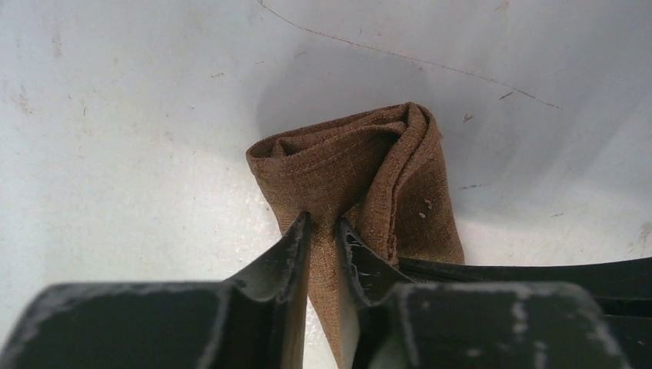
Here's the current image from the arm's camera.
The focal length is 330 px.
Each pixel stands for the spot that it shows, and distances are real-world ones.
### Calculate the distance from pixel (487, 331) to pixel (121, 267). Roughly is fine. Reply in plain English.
Somewhere around 0.20m.

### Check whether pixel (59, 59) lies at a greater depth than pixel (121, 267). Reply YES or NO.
NO

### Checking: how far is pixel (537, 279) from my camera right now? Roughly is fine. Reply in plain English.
It's about 0.11m away.

